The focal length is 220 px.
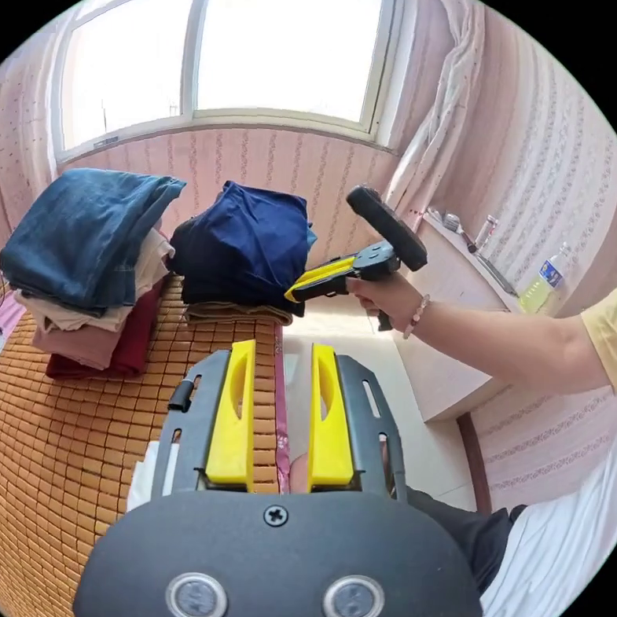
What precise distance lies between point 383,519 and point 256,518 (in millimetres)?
32

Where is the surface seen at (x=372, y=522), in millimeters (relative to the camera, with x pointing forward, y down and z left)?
(37, 52, -18)

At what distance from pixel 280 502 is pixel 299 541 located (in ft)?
0.037

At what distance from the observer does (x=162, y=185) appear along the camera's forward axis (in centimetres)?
27.2

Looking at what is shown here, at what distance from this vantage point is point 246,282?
376 millimetres

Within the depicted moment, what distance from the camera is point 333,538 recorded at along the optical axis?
0.033 metres

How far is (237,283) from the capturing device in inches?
14.83

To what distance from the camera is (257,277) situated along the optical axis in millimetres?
366

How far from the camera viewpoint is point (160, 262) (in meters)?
0.301

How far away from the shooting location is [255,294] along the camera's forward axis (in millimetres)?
396

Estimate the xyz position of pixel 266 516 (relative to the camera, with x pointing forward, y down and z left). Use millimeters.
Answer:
(37, 50, 9)

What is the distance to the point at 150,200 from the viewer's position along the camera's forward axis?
0.262 m

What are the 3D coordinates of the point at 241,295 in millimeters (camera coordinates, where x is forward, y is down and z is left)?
(397, -25, 122)

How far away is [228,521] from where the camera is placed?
0.112 feet
